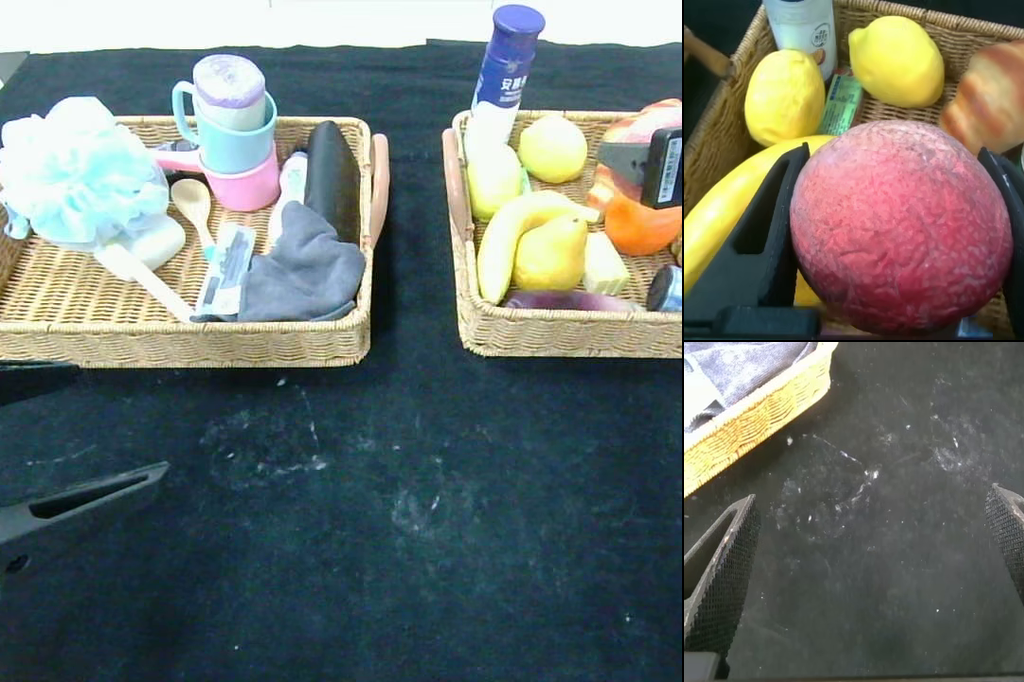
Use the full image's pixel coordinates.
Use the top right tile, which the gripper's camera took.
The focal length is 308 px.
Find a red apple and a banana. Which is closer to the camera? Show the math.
Red apple: at (899, 217), depth ≈ 7.8 cm
Banana: at (702, 240), depth ≈ 18.3 cm
Comparison: 7.8 < 18.3
Closer to the camera: red apple
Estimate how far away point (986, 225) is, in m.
0.084
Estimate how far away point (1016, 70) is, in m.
0.197
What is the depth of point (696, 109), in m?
0.294
